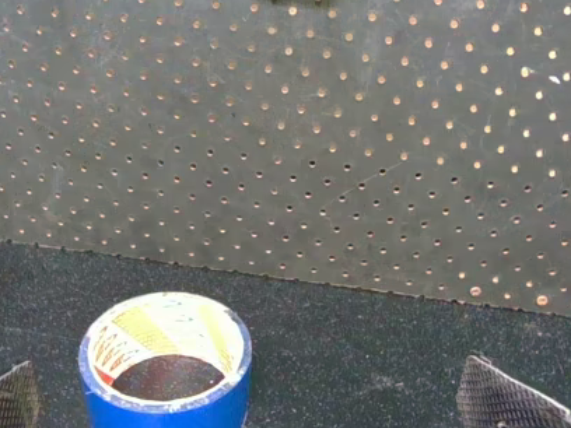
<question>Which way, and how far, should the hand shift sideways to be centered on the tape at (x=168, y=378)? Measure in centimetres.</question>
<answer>left 5.2</answer>
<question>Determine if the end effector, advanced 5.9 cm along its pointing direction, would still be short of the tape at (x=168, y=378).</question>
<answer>yes</answer>
